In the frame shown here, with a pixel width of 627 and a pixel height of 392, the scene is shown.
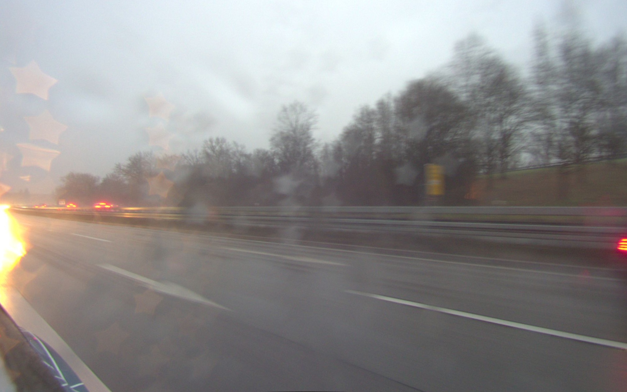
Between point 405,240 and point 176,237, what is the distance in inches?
390

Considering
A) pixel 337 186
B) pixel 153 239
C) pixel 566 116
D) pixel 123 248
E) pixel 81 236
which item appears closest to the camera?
pixel 123 248

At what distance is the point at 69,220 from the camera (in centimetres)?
3248

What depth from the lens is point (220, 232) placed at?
15045 millimetres

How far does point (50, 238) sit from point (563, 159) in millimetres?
35375

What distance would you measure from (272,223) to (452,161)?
906 inches

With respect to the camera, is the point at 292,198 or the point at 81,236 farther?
the point at 292,198

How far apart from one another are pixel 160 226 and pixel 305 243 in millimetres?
12634

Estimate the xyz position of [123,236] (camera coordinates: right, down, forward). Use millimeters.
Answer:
(-8917, 1925, 15688)

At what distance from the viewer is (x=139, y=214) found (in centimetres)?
2295

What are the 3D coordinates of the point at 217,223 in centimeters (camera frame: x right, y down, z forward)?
(-453, 137, 1619)

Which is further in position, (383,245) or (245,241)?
(245,241)

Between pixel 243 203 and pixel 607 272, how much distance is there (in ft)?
157

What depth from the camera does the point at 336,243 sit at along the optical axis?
34.6ft

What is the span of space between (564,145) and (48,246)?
3437 cm

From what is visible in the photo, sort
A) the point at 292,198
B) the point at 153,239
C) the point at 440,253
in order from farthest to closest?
the point at 292,198 > the point at 153,239 > the point at 440,253

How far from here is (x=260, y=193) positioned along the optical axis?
164 ft

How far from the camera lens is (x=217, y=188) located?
59945mm

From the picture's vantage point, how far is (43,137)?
323cm

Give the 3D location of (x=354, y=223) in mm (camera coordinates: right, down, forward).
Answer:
(1532, 926, 10881)

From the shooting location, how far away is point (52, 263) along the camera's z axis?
27.9ft

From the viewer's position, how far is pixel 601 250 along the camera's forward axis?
4.03m

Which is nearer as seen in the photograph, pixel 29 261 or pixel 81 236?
pixel 29 261
